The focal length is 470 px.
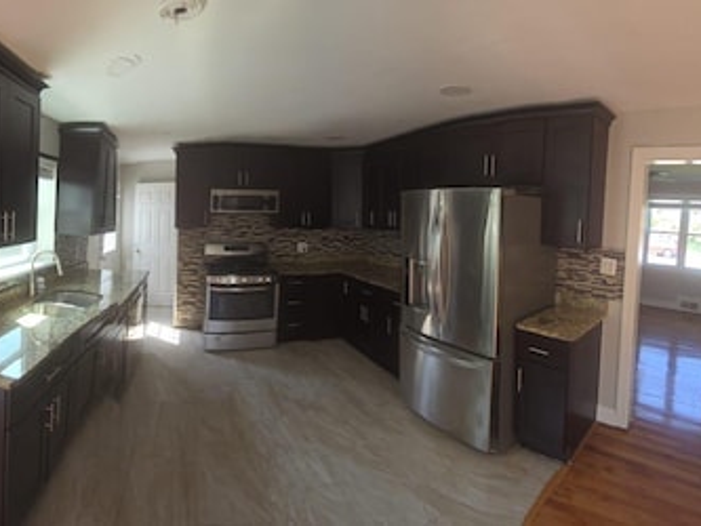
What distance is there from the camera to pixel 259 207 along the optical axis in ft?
16.5

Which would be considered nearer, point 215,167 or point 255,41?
point 255,41

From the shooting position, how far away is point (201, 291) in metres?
5.05

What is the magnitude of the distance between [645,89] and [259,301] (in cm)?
347

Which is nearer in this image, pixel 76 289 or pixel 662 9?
pixel 662 9

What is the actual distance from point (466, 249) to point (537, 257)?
0.57 meters

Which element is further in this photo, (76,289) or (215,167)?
(215,167)

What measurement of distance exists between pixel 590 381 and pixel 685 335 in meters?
4.07

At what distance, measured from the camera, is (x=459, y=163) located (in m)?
3.70

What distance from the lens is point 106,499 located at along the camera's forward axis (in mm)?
2178

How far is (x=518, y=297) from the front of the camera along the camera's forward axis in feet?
10.2

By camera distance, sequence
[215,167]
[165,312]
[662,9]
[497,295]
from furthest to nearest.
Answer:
1. [165,312]
2. [215,167]
3. [497,295]
4. [662,9]

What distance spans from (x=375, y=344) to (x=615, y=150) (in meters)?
2.42

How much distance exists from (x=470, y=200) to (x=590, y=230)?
2.76ft

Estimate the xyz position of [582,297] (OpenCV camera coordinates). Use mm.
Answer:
(1574, 243, 3547)

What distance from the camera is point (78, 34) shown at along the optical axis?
1859 mm

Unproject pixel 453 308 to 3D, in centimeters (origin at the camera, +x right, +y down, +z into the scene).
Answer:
(62, 29, 311)

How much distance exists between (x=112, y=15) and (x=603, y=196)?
3036 mm

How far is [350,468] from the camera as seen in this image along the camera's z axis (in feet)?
8.93

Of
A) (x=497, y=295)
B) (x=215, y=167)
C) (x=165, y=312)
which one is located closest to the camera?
(x=497, y=295)

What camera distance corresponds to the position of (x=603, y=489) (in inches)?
109

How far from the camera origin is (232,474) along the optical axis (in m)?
2.53

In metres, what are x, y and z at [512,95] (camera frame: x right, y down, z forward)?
(0.94, -1.01, 3.00)
